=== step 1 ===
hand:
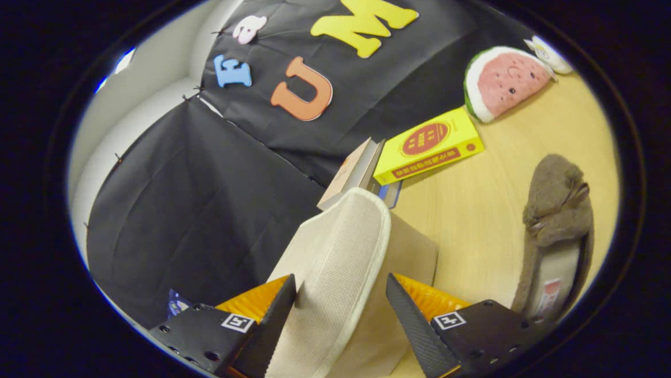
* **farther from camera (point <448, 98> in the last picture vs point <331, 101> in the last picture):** point <331, 101> in the last picture
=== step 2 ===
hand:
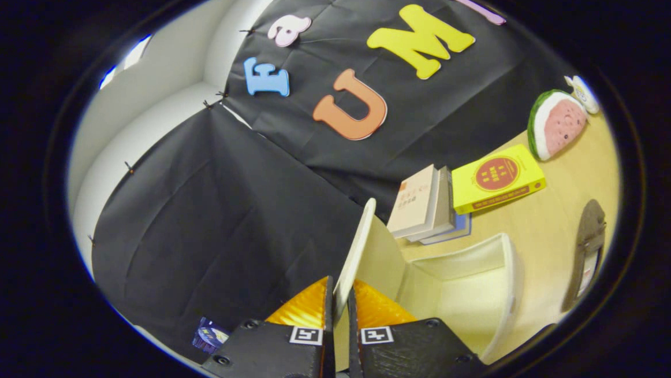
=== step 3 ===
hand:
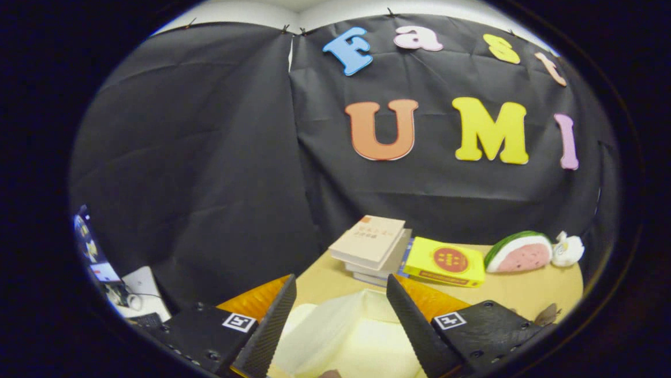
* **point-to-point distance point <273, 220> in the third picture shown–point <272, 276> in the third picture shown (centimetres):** 35.6
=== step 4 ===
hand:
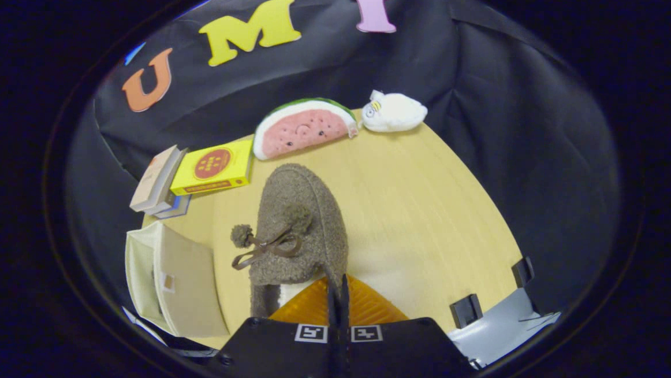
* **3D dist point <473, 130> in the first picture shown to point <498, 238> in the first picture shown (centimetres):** 24.5
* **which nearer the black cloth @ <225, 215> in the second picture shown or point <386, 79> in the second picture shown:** point <386, 79> in the second picture shown
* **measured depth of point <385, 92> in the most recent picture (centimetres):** 70.9
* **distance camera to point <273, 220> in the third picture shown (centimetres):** 88.0
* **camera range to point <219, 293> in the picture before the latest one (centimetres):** 61.9
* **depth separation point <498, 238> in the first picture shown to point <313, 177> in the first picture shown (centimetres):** 96.4
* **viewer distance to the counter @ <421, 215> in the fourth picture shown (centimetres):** 36.0
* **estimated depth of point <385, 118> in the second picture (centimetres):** 74.1
